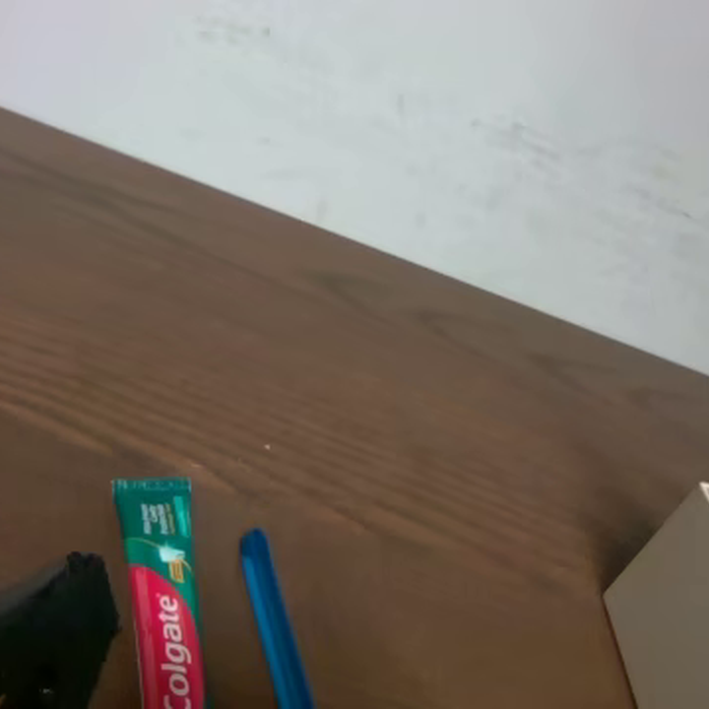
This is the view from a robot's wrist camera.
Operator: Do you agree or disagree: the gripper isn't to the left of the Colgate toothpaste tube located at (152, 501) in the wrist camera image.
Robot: Agree.
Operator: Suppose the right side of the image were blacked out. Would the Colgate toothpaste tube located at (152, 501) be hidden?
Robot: No.
